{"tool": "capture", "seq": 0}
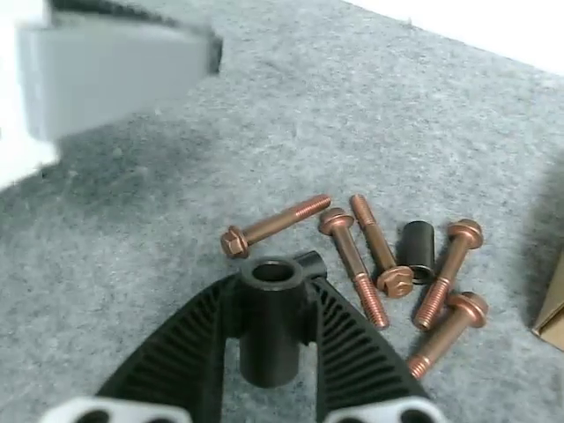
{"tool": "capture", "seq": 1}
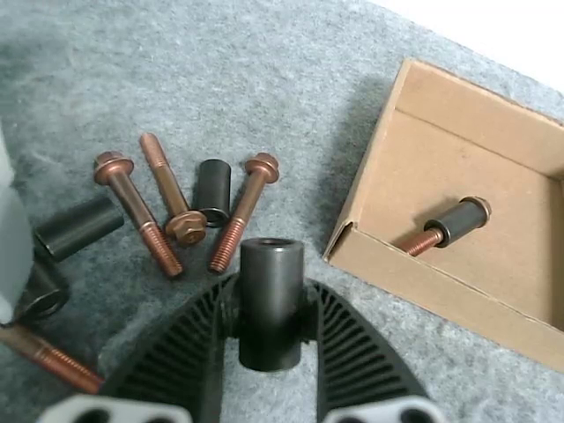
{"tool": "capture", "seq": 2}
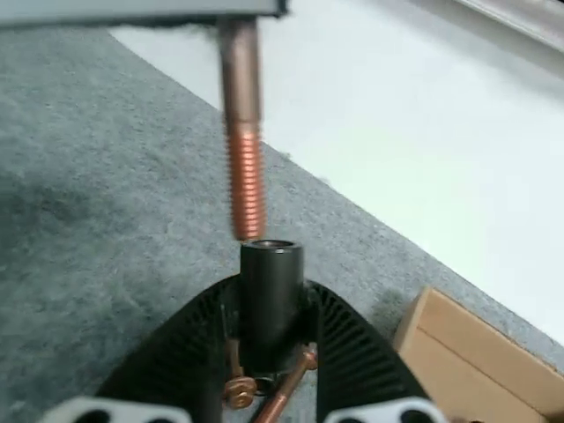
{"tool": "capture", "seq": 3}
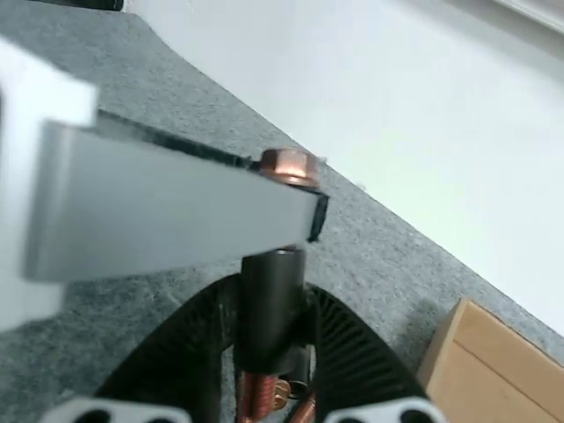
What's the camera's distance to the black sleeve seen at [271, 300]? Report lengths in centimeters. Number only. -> 10.7
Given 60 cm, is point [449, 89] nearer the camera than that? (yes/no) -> Yes.
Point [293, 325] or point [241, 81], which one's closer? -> point [293, 325]
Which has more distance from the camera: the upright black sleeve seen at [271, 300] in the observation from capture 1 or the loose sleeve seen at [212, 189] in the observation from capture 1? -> loose sleeve
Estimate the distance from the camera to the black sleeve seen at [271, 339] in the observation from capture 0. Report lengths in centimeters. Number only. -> 11.7
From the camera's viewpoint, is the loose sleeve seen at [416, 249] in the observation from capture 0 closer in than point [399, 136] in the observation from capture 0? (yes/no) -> Yes.
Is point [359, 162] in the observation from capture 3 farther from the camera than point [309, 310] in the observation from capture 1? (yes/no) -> Yes.
